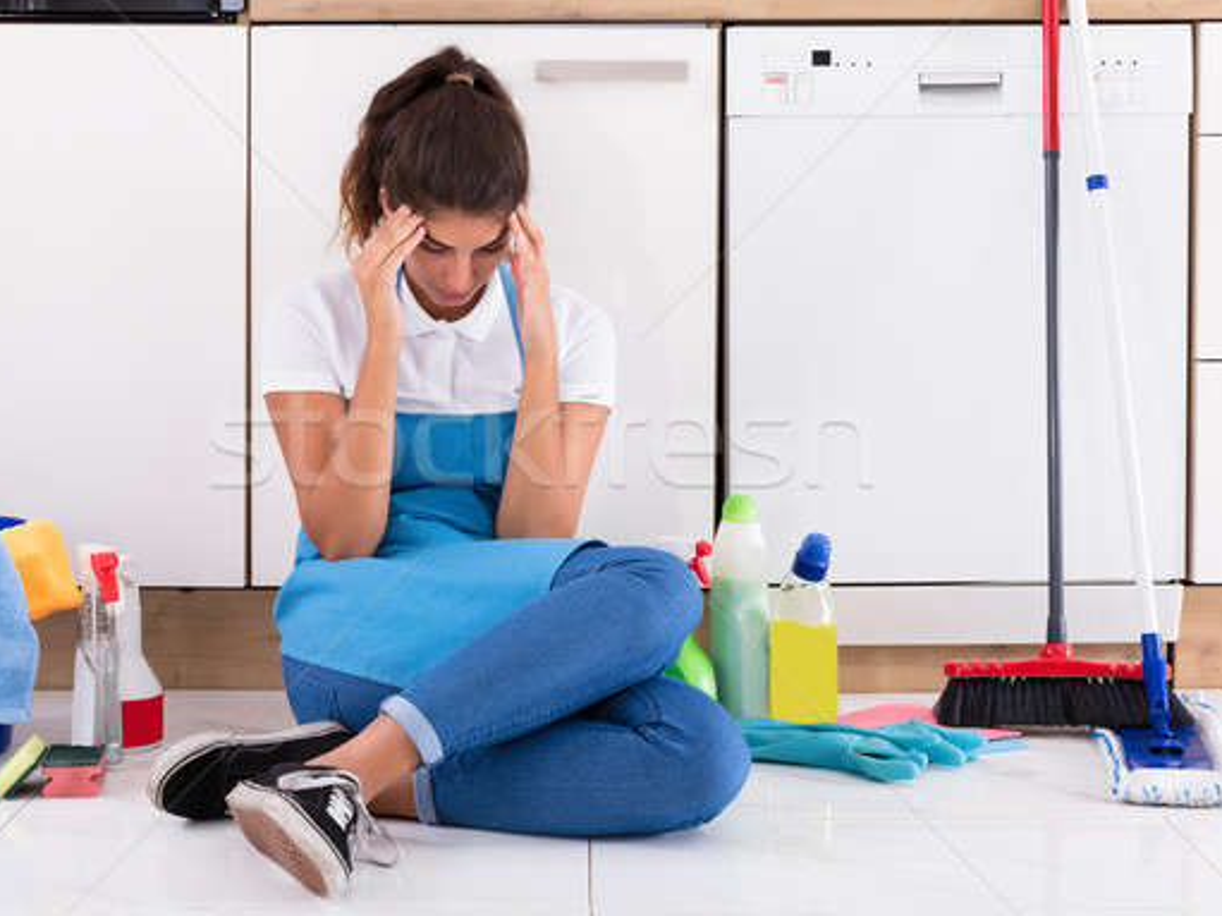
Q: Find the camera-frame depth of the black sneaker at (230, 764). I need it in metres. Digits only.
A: 2.20
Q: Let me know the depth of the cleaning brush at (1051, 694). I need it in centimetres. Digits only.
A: 260
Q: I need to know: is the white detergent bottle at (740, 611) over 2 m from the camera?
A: yes
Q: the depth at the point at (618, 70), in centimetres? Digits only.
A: 278
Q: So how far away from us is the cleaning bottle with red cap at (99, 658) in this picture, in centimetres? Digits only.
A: 251
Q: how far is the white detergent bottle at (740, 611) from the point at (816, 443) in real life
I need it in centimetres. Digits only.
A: 28
